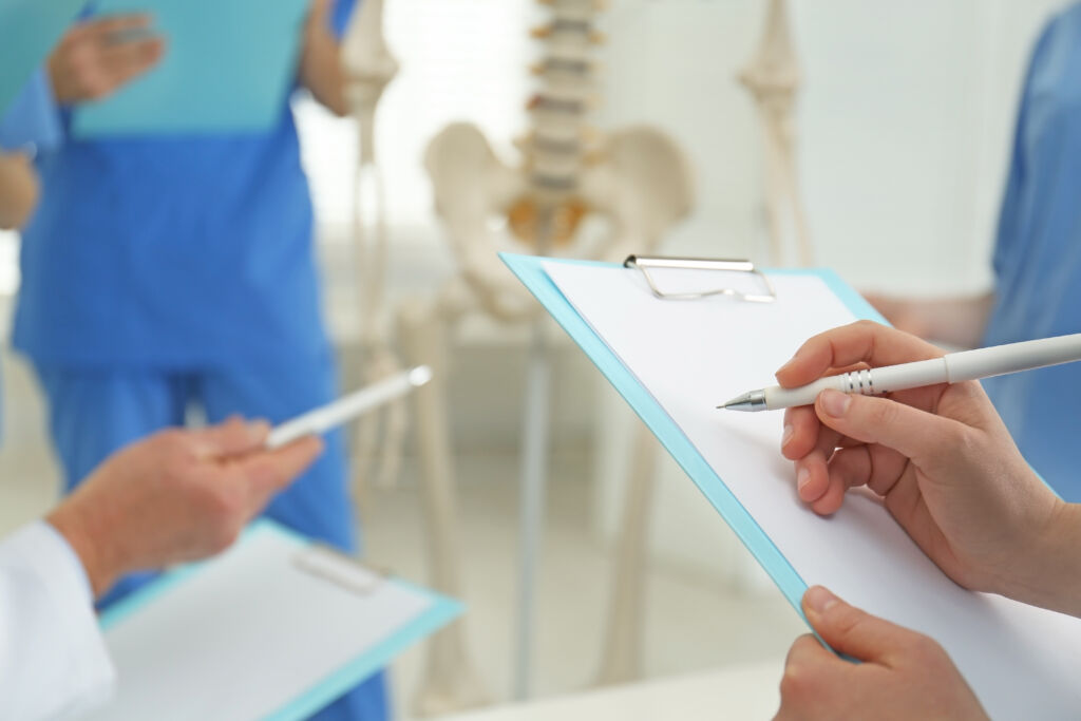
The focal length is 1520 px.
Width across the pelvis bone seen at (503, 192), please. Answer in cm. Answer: 24.6 cm.
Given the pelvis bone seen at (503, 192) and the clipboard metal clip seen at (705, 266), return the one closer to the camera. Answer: The clipboard metal clip.
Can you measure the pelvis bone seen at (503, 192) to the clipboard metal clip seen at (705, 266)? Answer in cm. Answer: 82.3 cm.
